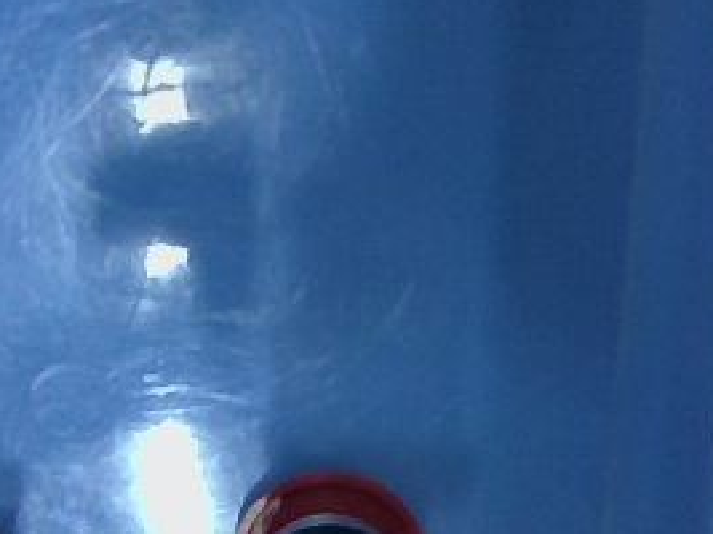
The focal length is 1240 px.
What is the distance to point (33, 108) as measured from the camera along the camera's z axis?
22.7cm

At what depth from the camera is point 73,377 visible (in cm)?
24.1

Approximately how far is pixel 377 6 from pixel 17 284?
0.086 meters

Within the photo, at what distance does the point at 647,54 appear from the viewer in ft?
0.744

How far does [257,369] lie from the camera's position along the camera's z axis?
0.793 ft

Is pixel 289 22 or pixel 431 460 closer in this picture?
pixel 289 22

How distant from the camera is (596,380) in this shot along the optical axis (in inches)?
9.59

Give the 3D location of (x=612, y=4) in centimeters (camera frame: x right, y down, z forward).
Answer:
(4.6, -4.8, 22.5)

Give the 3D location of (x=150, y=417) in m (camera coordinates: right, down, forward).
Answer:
(-0.041, 0.030, 0.244)

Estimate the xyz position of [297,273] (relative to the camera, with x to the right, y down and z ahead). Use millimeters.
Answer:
(-11, 1, 237)

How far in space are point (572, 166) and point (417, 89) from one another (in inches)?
1.28

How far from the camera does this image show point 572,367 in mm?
243

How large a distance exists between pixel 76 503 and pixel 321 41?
104 millimetres

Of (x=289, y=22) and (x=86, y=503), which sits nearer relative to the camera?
(x=289, y=22)

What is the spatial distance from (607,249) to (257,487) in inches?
3.28

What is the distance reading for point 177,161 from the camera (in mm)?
230

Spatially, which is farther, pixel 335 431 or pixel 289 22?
pixel 335 431

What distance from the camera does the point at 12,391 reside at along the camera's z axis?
24.1 centimetres

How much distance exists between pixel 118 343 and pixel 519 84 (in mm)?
91

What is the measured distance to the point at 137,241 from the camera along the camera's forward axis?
0.234m
